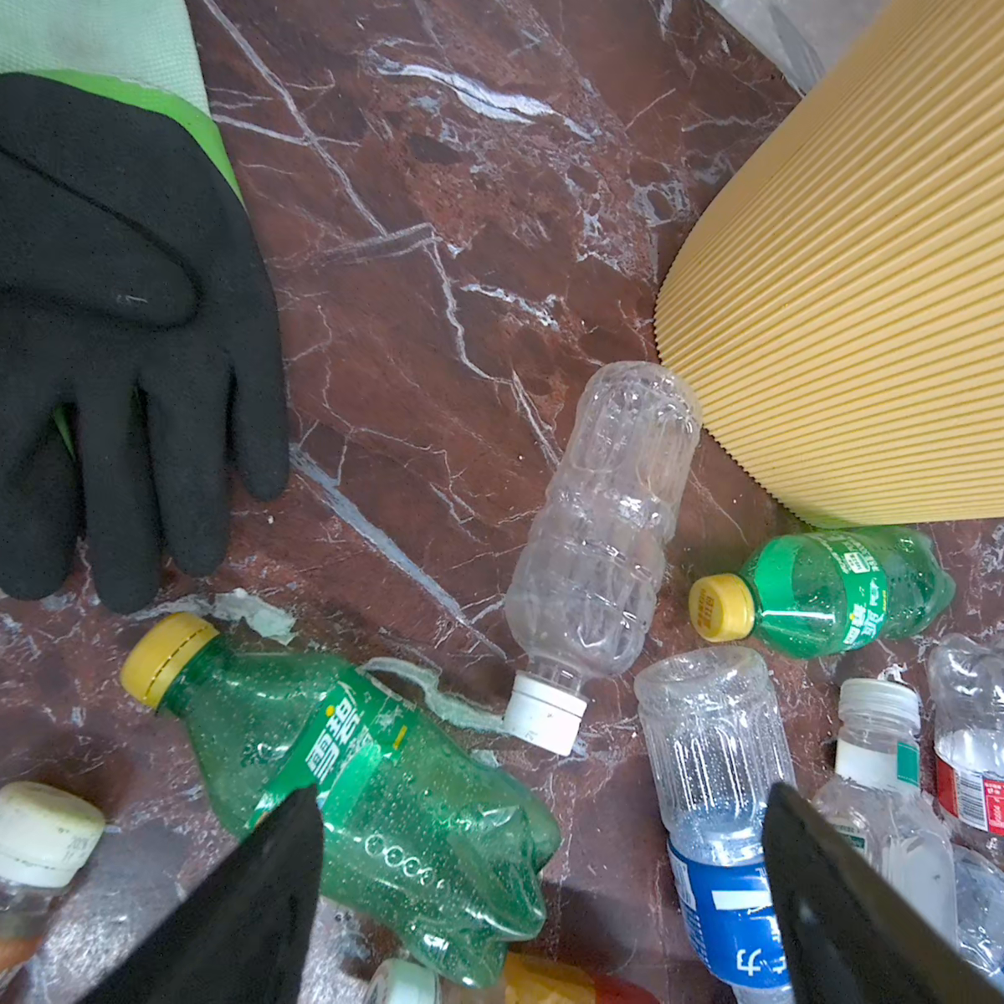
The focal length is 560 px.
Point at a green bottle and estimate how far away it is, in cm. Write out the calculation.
Location: (366, 783)
Edge pixels: (138, 644), (543, 921)
Apparent size = √((543 - 138)² + (921 - 644)²) = 491 px
Actual size ≈ 16.1 cm
Depth = focal length · actual size / apparent size = 560 · 16.1 / 491 = 18.4 cm
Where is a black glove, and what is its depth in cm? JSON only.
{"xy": [105, 331], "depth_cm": 20.4}
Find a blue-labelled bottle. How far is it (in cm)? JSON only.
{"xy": [722, 800], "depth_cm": 23.9}
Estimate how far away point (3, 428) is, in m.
0.186
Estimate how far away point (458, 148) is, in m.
0.300
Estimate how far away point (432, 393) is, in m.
0.273
